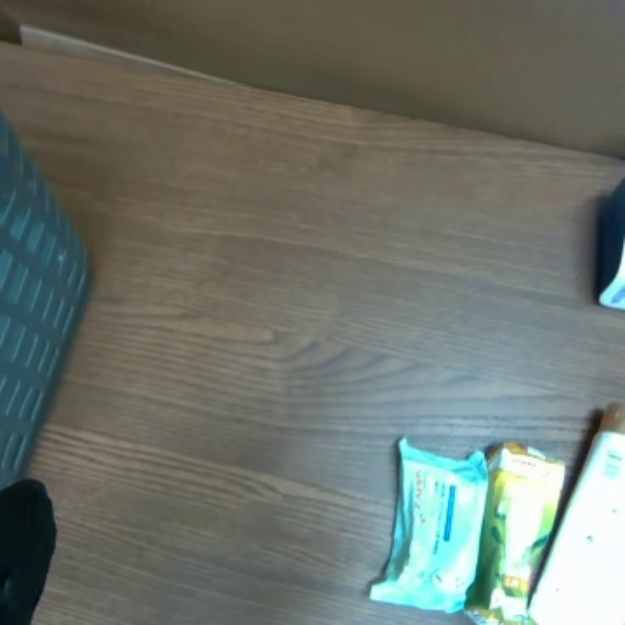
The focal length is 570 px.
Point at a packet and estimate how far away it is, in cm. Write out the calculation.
Position in the image: (443, 483)
Opposite edges: (396, 521), (480, 535)
Span in the image = sqrt((480 - 396)**2 + (535 - 521)**2) = 85 px
Real span ~ 6.6 cm
Depth = focal length * real span / span in the image = 570 * 6.6 / 85 = 44.3 cm
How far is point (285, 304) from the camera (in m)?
0.523
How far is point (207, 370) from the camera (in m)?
0.504
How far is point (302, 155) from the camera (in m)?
0.572
